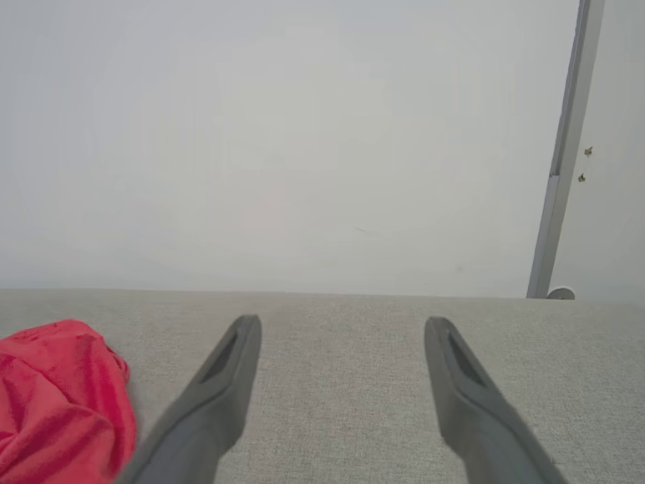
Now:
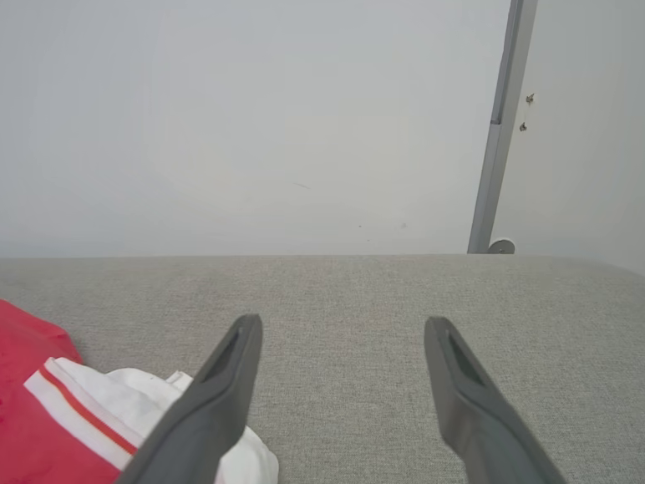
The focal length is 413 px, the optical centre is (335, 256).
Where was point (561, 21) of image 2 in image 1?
[617, 78]
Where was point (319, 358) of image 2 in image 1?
[390, 387]
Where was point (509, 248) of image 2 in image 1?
[569, 296]
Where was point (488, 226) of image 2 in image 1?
[547, 274]
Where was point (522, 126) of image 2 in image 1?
[581, 177]
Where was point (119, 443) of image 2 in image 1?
hidden
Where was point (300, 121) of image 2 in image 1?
[364, 171]
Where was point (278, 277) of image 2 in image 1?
[345, 313]
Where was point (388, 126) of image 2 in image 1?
[447, 176]
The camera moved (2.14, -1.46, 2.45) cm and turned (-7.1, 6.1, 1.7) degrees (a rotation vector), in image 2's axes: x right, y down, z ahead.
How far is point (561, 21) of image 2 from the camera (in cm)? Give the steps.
Match in image 1: (617, 78)
Lens distortion: too large to triangulate
Depth by eye ≈ 53.7 cm
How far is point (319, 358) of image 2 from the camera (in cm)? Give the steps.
Match in image 1: (390, 387)
Lens distortion: small
With the camera's turn undone = (390, 387) rotated by (7.1, -6.1, -1.7) degrees = (348, 331)
Parallax in x = 348 - 319 = 29 px
Pixels from centre = 348 - 335 = 13 px
Depth = (focal length · move right - pixels from centre · move ahead) / parallax = (413 · 2.14 - 13 · 2.45) / 29 = (883.82 - 31.85) / 29 = 851.97 / 29 = 29.4 cm
